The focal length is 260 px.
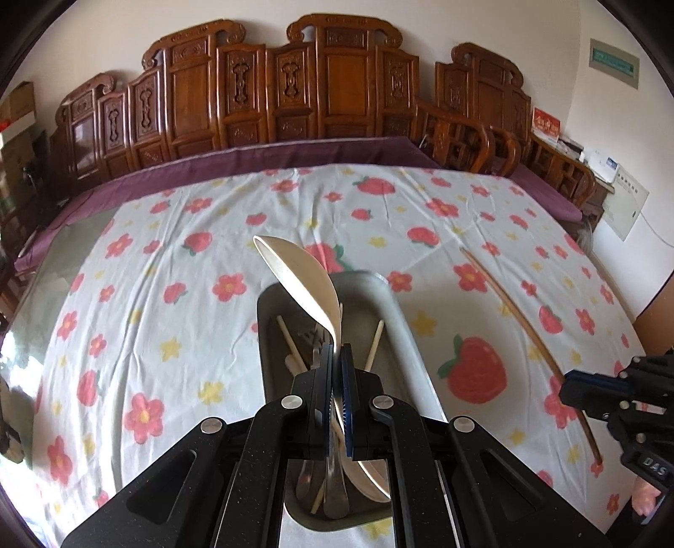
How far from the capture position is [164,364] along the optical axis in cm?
22.6

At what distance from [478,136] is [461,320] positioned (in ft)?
2.505

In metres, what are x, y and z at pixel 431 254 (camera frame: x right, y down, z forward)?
(0.136, -0.046, 0.354)

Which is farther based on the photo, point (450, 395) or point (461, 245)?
point (461, 245)

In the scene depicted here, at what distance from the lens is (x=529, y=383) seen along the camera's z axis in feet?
0.728

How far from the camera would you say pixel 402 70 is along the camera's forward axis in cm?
86.5

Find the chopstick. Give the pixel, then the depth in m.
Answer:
[519,318], 0.282 m

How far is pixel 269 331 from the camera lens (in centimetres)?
24.4

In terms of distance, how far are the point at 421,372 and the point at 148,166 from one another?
1.394 meters

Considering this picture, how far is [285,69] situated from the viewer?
81.2 centimetres

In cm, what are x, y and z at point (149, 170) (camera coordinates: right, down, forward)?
(-85.5, -53.3, 86.7)

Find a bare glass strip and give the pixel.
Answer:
(54, 261)

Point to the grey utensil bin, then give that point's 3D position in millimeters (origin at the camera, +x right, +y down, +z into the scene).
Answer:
(404, 329), at (57, 35, 211)

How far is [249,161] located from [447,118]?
0.763 metres

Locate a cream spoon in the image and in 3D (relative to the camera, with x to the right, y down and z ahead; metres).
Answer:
[301,280], at (-0.017, -0.003, 0.124)

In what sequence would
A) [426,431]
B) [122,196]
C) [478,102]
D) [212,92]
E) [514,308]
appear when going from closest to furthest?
[426,431], [514,308], [122,196], [212,92], [478,102]

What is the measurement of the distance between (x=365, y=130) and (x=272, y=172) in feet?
2.471

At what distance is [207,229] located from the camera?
377 millimetres

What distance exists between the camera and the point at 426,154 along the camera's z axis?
0.960 m

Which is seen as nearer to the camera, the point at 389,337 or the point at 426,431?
the point at 426,431

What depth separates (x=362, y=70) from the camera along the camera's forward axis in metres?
0.855
